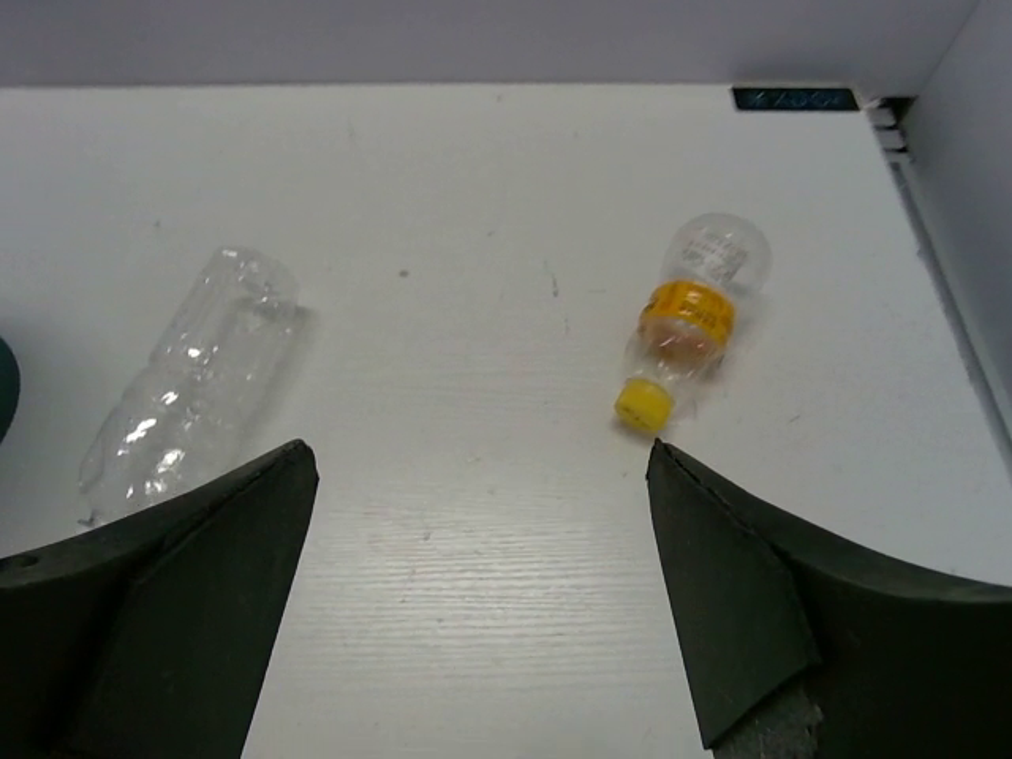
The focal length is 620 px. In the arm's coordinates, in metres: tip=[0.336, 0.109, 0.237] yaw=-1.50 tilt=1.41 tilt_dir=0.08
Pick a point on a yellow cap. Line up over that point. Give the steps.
Yellow cap: at (644, 405)
Where the gripper would land: (511, 618)
Offset right in the picture ≈ 0.079 m
Offset up in the picture ≈ 0.116 m
Picture right, in the arm's axes = (cos(yaw), sin(yaw)) = (cos(-1.50), sin(-1.50)) = (0.071, -0.997)
Picture up, in the arm's axes = (-sin(yaw), cos(yaw)) = (0.997, 0.071)
Move = offset right · picture right + offset up · picture up = 0.079 · (0.071, -0.997) + 0.116 · (0.997, 0.071) = (0.121, -0.071) m
New position = tip + move = (0.336, 0.109) + (0.121, -0.071) = (0.457, 0.038) m
Distance to move = √(0.121² + (-0.071)²) = 0.140 m
Lined up already (within 0.02 m)? 0.140 ≥ 0.02, so no
